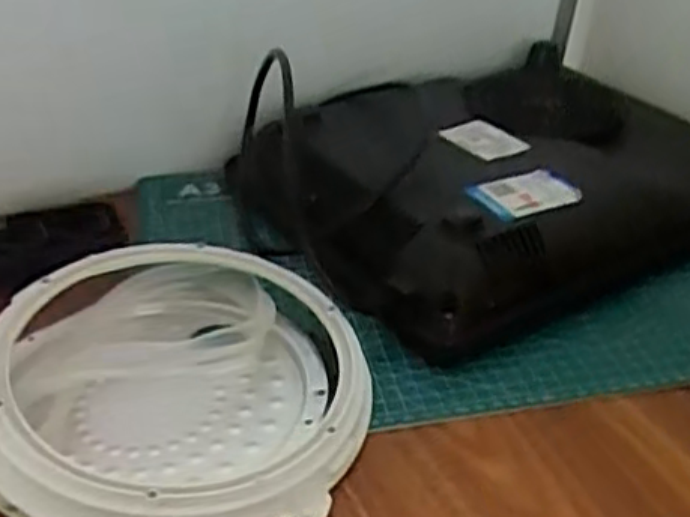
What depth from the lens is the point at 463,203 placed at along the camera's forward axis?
538 millimetres

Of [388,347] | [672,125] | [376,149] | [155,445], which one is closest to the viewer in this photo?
[155,445]

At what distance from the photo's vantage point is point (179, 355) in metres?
0.472

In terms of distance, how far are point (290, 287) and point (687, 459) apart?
0.784 ft

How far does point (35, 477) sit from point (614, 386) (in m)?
0.306

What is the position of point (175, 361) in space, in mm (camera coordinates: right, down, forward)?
(-88, 53, 471)

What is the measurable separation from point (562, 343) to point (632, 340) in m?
0.046

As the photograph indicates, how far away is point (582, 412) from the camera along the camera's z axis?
1.538ft

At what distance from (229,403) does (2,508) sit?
0.397 ft

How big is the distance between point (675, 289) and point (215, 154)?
0.355 m

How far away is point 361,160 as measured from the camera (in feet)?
2.412

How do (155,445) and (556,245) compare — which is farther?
(556,245)

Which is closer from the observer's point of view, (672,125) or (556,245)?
(556,245)

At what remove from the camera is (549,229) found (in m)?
0.546

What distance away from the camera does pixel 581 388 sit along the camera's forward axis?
0.506m

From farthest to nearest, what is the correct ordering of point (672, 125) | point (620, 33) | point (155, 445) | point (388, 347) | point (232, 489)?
point (620, 33)
point (672, 125)
point (388, 347)
point (155, 445)
point (232, 489)

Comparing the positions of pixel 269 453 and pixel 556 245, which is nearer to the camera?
pixel 269 453

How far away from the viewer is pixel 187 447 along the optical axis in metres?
0.458

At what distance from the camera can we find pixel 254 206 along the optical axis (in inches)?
25.63

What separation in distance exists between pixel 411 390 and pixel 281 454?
0.094m

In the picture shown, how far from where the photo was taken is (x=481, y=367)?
1.662 feet

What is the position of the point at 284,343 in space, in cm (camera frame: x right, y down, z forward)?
(-3.5, 4.9, 52.4)

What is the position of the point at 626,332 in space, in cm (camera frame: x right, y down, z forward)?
(16.9, 4.5, 53.8)
